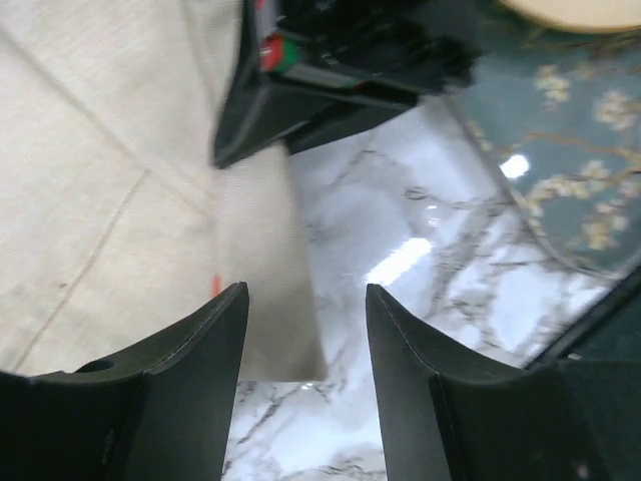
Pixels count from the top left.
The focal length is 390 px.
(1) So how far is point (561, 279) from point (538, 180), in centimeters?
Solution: 6.2 centimeters
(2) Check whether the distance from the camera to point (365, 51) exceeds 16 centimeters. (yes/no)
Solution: no
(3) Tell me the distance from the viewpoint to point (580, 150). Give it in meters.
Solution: 0.235 meters
